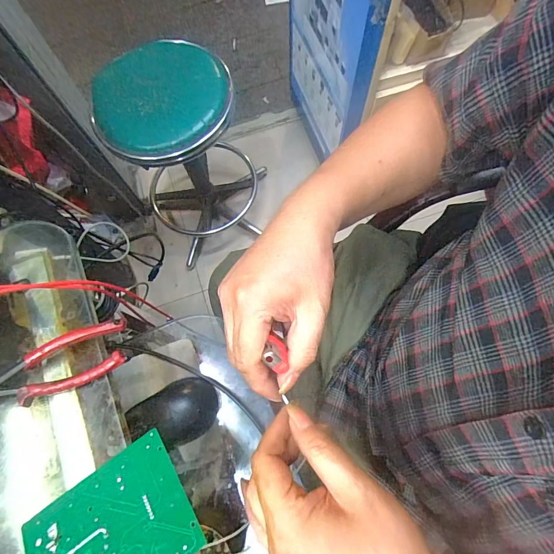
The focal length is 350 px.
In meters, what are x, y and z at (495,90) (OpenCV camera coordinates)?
(0.160, -0.136, 0.257)

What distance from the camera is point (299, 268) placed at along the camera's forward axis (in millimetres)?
256

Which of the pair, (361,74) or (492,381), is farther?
(361,74)

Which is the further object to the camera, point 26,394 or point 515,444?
point 26,394

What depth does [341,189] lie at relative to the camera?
29.6 cm

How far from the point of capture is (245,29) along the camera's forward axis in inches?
87.30

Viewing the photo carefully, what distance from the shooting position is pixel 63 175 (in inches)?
40.49

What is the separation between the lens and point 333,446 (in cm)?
23.8

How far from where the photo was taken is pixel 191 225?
1.335 m

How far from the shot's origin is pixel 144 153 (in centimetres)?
76.3

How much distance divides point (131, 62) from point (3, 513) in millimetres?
892

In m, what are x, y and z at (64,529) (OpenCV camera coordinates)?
(-0.155, 0.185, 0.257)

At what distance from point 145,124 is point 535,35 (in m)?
0.744

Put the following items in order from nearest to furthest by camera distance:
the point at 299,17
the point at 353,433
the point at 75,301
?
the point at 75,301, the point at 353,433, the point at 299,17

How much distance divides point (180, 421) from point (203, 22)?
2459 mm

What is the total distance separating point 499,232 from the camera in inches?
10.75

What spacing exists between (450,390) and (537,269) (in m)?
0.116

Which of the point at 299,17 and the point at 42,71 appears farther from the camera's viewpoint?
the point at 299,17

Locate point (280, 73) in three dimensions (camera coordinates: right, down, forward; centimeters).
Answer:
(1.7, -105.7, 183.3)

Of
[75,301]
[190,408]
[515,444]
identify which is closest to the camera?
[515,444]

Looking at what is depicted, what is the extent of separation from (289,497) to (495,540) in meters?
0.184

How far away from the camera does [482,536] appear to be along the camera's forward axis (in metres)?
0.281

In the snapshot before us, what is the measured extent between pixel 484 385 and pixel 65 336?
342mm
